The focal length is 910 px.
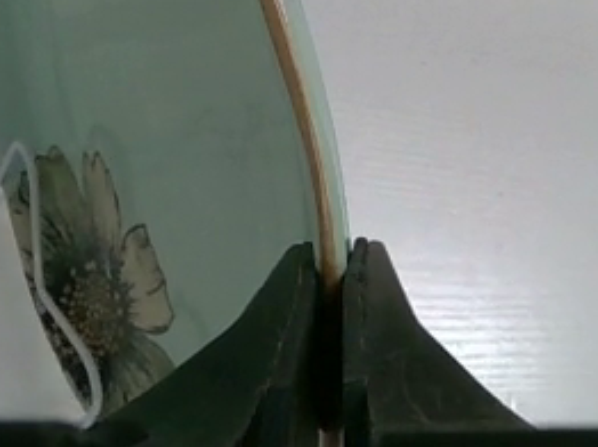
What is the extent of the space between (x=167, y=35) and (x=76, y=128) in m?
0.057

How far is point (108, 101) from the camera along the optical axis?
0.711 ft

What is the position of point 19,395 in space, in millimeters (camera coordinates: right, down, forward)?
(-97, 59, 327)

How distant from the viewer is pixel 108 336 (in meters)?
0.242

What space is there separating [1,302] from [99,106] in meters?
0.140

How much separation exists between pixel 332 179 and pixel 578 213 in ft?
0.963

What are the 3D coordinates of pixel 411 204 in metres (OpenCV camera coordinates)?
(0.048, -0.009, 0.385)

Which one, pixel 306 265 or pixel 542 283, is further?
pixel 542 283

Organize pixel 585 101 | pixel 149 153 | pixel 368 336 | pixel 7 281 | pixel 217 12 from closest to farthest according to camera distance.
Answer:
pixel 368 336, pixel 217 12, pixel 149 153, pixel 7 281, pixel 585 101

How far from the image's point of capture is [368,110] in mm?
395

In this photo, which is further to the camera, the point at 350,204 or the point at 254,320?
the point at 350,204

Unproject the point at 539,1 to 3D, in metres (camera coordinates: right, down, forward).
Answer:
(0.121, -0.112, 0.438)

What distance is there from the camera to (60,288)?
258 millimetres

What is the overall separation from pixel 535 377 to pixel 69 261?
207mm

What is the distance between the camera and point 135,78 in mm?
203

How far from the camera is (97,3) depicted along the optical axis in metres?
0.206

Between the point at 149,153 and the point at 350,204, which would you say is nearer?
the point at 149,153

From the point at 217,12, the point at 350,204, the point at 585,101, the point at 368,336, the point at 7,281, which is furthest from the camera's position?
the point at 585,101

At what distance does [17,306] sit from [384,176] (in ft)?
0.508

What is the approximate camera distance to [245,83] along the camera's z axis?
16.7cm

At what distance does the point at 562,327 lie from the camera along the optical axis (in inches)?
15.06

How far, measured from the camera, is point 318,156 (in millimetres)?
136

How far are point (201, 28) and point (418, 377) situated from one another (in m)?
0.105
